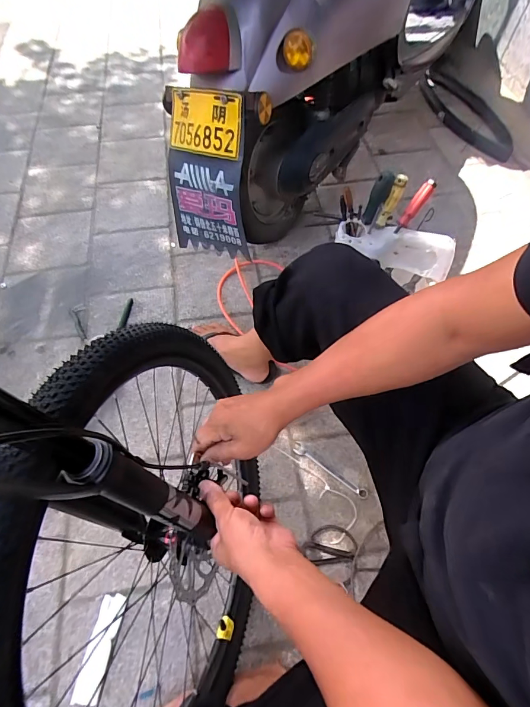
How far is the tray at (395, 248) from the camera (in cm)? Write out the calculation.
Edge pixels: (334, 240), (452, 262)
Actual span parallel to the image plane ≈ 24.4 cm
Span in the image = sqrt((452 - 334)^2 + (262 - 240)^2) = 120 px
Focal length ≈ 390 px
Distance = focal length * actual span / span in the image = 390 * 24.4 / 120 = 79.3 cm
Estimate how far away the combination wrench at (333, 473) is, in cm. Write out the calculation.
Edge pixels: (294, 445), (367, 497)
Actual span parallel to the image plane ≈ 20.3 cm
Span in the image = sqrt((367 - 294)^2 + (497 - 445)^2) = 90 px
Distance = focal length * actual span / span in the image = 390 * 20.3 / 90 = 88.0 cm
